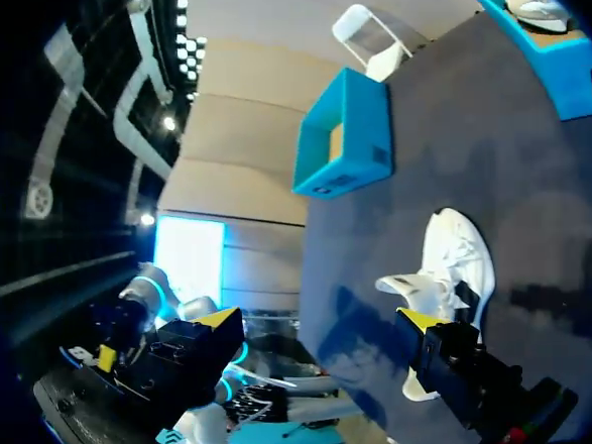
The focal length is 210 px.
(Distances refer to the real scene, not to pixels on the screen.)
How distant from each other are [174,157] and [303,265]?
5491 millimetres

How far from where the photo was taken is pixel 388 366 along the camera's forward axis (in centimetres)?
36.3

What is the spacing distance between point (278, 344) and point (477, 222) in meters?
2.325

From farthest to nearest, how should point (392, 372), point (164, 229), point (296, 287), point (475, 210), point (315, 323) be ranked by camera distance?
point (296, 287) > point (164, 229) > point (315, 323) > point (392, 372) > point (475, 210)

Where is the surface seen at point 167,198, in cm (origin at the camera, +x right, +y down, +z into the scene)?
(-124.2, -24.2, 177.9)

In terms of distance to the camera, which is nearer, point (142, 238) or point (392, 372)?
point (392, 372)

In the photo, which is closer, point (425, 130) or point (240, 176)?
point (425, 130)

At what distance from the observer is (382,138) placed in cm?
46.1

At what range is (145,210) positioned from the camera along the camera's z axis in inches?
181.42

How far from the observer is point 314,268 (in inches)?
33.80

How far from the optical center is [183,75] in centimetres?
425.0

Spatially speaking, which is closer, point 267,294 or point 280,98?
point 267,294

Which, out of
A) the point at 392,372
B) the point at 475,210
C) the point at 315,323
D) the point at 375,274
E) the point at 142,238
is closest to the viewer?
the point at 475,210

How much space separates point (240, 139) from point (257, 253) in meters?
1.281

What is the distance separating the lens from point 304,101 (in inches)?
89.40

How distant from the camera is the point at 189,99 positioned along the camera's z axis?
466.3cm

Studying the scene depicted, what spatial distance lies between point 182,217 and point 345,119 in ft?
5.694

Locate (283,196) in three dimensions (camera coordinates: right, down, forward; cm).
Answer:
(-12.9, -27.2, 223.7)

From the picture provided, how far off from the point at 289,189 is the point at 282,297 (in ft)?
3.782

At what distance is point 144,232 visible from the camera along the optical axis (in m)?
4.514

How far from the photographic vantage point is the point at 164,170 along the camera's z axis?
15.650 feet

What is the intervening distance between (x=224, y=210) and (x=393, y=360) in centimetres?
185.3

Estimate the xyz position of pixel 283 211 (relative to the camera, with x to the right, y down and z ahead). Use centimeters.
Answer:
(-12.3, -10.7, 214.6)
